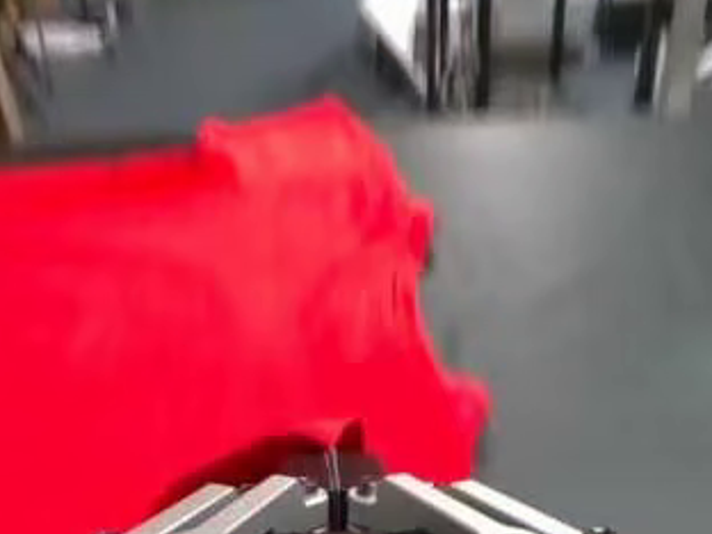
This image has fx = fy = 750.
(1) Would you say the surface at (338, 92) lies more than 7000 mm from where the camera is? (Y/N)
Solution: N
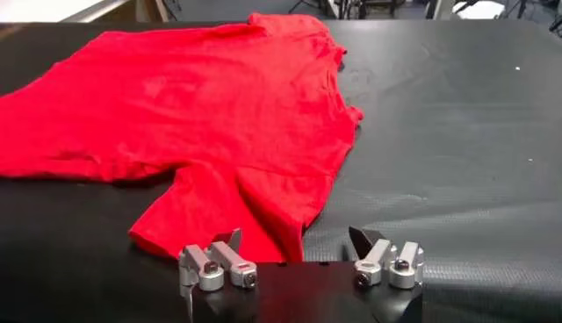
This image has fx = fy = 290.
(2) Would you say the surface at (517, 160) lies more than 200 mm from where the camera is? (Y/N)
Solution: Y
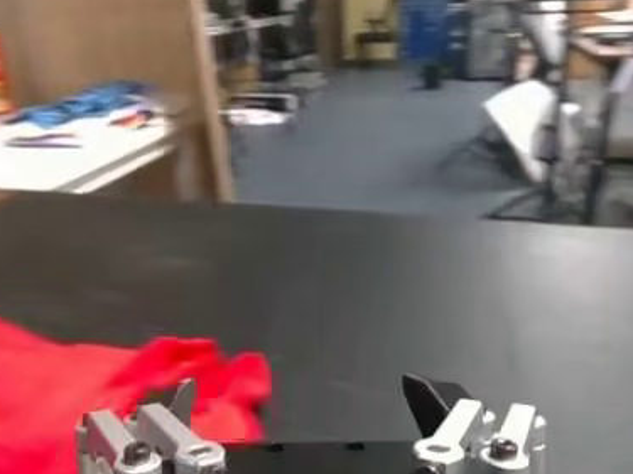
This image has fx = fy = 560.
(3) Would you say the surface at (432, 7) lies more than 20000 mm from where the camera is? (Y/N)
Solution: N
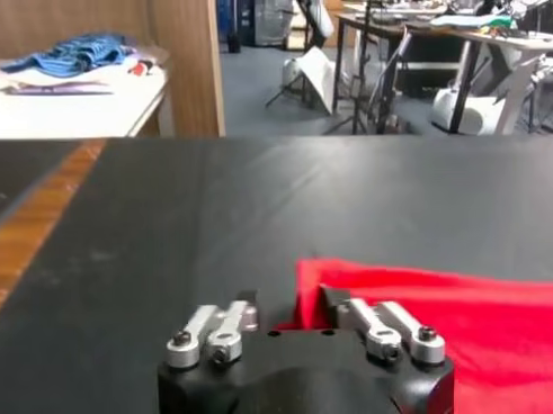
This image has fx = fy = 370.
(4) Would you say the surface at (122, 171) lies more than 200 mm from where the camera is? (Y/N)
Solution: Y
